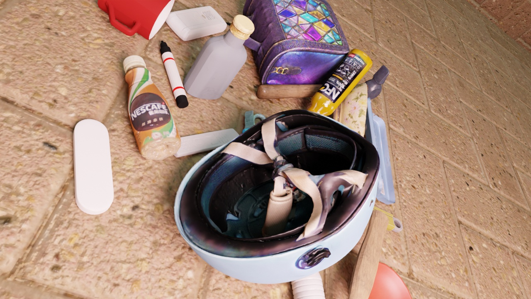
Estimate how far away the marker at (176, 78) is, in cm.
65.4
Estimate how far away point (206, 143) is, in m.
0.60
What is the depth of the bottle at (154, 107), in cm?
56.0
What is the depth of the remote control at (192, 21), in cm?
76.4
